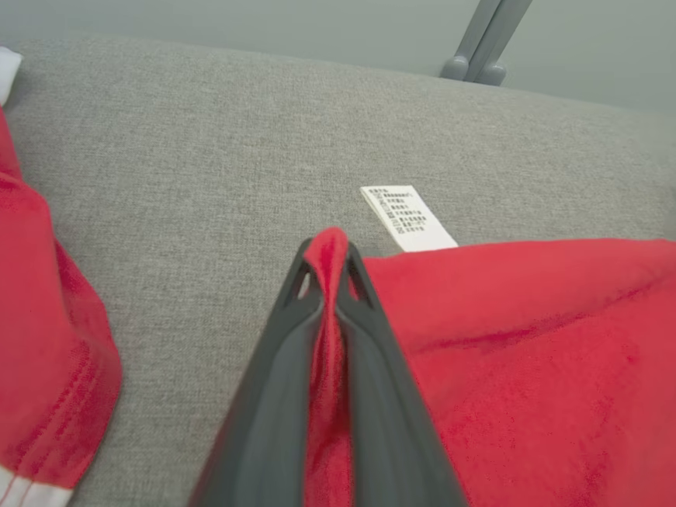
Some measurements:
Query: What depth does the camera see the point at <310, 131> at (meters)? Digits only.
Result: 0.214
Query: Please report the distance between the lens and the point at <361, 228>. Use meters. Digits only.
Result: 0.180
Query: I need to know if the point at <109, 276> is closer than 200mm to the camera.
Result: Yes
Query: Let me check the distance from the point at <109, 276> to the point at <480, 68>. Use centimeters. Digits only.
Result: 61.8
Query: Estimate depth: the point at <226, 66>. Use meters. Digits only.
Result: 0.241
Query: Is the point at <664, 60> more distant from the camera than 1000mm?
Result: No
